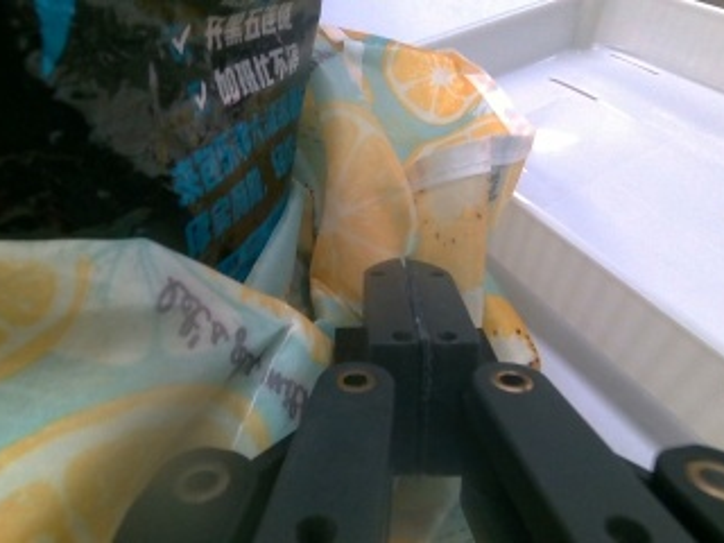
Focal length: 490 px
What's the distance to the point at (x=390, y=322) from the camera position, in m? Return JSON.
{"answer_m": 0.086}
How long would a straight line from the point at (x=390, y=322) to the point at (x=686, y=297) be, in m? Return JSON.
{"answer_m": 0.152}
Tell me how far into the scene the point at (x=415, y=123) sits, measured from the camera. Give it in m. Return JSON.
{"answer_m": 0.119}
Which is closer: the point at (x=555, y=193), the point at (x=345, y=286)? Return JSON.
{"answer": "point at (x=345, y=286)"}
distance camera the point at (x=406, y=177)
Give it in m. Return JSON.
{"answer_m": 0.116}
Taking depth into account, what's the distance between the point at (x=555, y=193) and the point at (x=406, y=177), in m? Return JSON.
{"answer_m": 0.135}
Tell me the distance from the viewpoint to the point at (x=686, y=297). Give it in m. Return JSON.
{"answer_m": 0.184}
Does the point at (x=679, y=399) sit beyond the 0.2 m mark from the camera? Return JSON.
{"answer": false}
